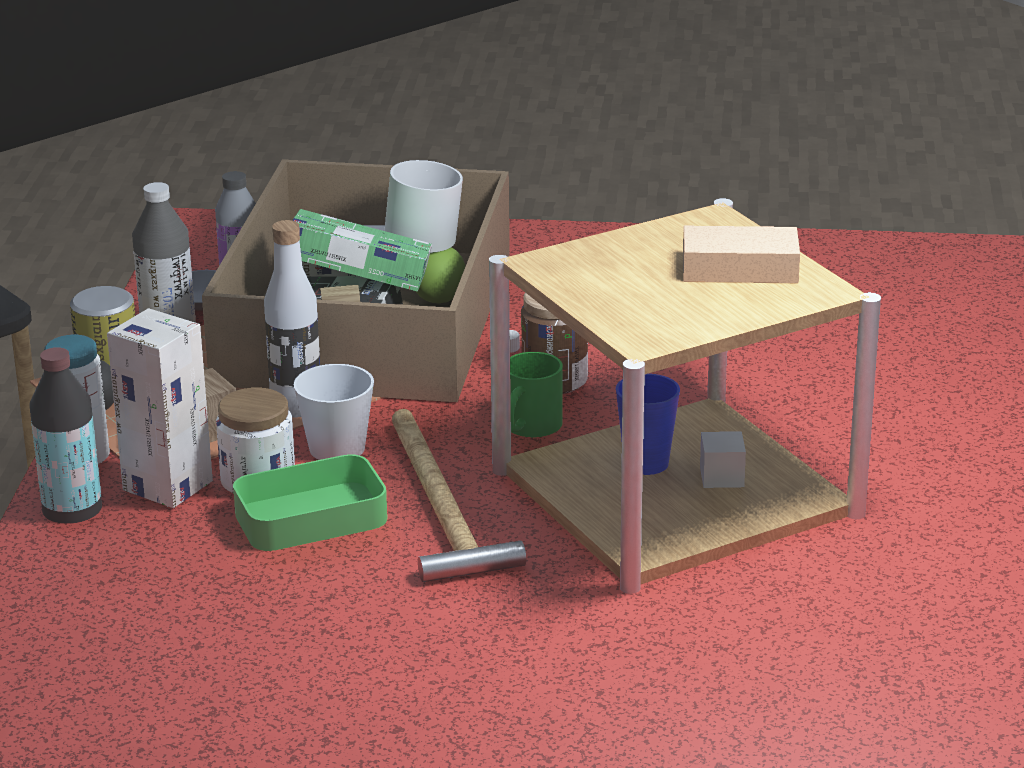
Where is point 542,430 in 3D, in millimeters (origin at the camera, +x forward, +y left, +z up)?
(2763, -35, -53)

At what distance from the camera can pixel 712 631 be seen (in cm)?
242.2

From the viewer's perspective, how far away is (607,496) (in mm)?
2622

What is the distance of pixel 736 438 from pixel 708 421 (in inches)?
4.97

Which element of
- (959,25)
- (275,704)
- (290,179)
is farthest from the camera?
(959,25)

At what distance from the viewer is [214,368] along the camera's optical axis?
2862 millimetres

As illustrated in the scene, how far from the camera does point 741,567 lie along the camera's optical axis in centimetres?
252.4

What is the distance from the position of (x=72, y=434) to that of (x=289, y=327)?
0.306 m

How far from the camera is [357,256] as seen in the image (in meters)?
2.904

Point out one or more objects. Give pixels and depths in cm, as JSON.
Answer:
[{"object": "box", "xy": [741, 254], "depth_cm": 250.3}, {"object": "jar", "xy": [253, 433], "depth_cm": 261.2}]

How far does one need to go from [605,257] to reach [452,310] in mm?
267

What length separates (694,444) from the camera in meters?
2.718

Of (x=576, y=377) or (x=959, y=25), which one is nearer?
(x=576, y=377)

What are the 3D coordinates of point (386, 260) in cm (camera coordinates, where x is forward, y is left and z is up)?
(290.3, 15.1, 14.8)

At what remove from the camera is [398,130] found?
223.75 inches

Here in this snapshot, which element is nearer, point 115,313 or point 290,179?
point 115,313

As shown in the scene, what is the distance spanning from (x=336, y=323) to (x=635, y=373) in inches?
21.93

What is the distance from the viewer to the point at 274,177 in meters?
3.112
